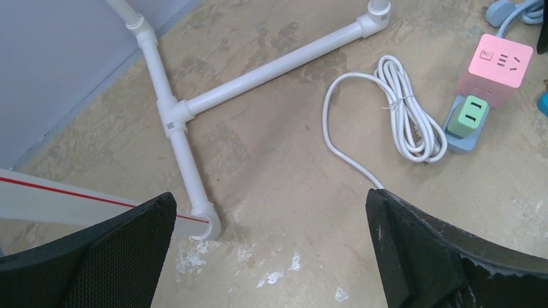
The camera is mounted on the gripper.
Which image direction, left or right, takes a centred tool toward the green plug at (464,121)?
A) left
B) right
B
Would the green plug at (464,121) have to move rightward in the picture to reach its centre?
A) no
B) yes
A
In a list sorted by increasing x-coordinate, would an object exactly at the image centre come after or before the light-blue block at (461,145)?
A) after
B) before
B
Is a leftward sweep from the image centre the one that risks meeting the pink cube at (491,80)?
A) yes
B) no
B
